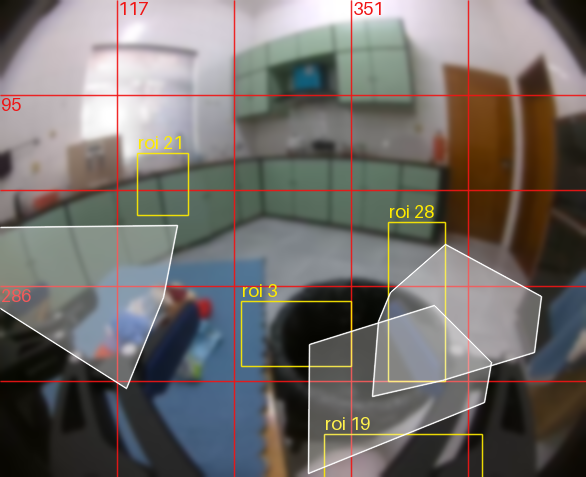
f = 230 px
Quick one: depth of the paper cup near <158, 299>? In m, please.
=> 0.35 m
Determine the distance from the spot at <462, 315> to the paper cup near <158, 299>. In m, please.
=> 1.43 m
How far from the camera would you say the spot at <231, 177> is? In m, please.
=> 2.28 m
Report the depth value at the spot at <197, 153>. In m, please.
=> 2.36 m
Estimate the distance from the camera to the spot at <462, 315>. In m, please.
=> 0.99 m
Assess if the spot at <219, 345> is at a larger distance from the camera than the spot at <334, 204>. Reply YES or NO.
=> NO
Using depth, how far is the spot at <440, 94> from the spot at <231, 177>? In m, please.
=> 2.50 m
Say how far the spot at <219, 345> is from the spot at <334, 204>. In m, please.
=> 2.09 m
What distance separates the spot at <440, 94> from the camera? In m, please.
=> 1.65 m
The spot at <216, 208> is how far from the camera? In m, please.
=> 2.20 m
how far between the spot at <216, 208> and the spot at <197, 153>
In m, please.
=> 0.81 m
